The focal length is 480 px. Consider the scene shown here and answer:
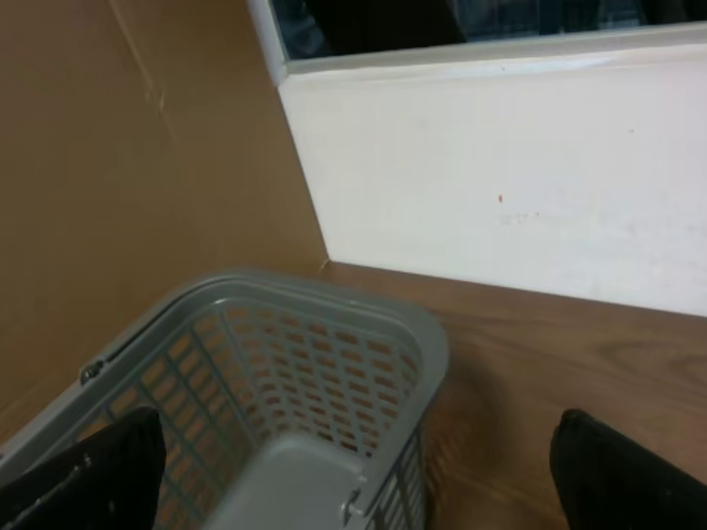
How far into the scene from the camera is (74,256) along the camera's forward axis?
1.720 ft

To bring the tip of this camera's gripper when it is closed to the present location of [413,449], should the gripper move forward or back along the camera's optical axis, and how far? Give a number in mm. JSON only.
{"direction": "forward", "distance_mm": 259}

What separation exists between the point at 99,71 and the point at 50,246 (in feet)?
0.647

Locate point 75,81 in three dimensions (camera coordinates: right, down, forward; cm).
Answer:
(-29.2, -19.3, 49.8)

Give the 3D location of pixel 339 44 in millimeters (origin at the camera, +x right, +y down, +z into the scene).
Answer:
(-22, -340, 736)

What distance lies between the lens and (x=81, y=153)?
51.5 cm

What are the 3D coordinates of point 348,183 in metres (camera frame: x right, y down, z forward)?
(-0.009, -0.142, 0.831)

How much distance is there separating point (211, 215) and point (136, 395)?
30.4cm

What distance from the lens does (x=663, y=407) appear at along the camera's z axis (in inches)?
22.56

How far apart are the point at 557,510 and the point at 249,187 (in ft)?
1.940

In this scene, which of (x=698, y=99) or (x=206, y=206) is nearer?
(x=698, y=99)

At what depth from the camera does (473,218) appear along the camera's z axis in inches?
29.54

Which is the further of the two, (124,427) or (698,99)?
(698,99)

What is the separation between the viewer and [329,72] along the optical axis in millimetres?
727

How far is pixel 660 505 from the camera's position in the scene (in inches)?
2.38

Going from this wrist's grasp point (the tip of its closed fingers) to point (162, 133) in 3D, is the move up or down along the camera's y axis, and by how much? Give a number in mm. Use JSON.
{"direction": "up", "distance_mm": 199}

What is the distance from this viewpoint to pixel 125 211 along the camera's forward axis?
0.569 meters

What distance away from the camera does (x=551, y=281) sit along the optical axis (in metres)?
0.750

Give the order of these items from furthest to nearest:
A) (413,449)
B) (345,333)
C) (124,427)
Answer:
(345,333) → (413,449) → (124,427)

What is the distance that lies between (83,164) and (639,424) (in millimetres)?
702

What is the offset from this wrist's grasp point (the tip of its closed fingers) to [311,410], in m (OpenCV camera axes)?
(-0.049, 0.138, 0.472)

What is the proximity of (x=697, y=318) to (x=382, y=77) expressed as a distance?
55.9 centimetres

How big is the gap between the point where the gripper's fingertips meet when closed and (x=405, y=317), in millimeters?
297

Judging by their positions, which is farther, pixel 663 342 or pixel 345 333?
pixel 663 342

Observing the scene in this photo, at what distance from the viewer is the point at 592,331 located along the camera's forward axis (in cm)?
68.4

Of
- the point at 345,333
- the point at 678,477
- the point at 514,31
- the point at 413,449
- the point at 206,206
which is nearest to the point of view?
the point at 678,477

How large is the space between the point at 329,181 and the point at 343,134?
10.4cm
